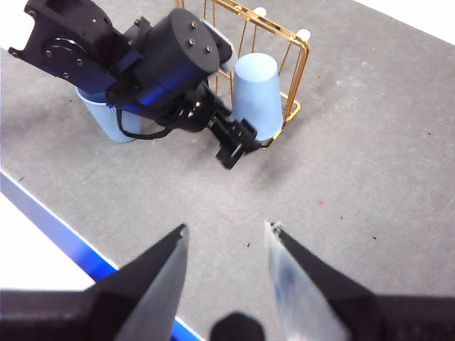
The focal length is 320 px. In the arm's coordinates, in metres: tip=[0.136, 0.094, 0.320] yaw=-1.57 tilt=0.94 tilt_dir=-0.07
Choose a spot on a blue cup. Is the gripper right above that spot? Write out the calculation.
Blue cup: at (257, 82)
Going straight down, the gripper lands at: (205, 325)
Error right in the image ≈ 0.045 m
Error up in the image ≈ 0.262 m
Image right, in the arm's axes = (cos(yaw), sin(yaw)) = (cos(-1.57), sin(-1.57)) = (0.001, -1.000)
Image up, in the arm's axes = (-sin(yaw), cos(yaw)) = (1.000, 0.001)
Move = error right × image right + error up × image up = 0.045 × (0.001, -1.000) + 0.262 × (1.000, 0.001) = (0.262, -0.045) m
Goal = tip + move = (0.136, 0.094) + (0.262, -0.045) = (0.398, 0.049) m
Length of the move = √(0.262² + (-0.045)²) = 0.266 m
Lined up (within 0.02 m)? 0.266 ≥ 0.02, so no
